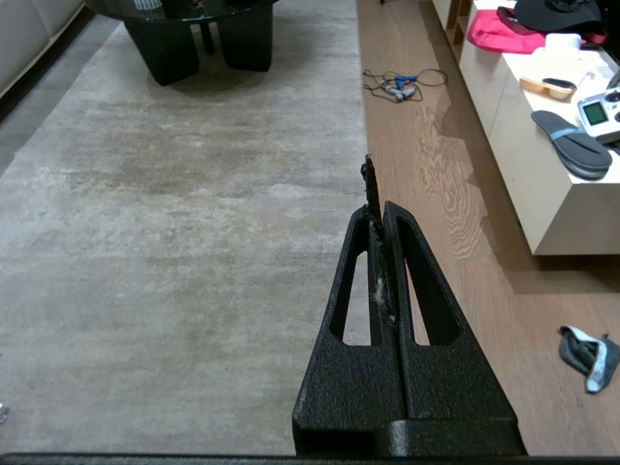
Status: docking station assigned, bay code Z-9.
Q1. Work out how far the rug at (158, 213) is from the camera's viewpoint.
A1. 5.1 feet

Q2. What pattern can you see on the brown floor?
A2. Wood grain

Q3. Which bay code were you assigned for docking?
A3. The assigned bay code is Z-9.

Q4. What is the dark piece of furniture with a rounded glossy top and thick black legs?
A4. A table

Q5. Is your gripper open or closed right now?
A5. Closed

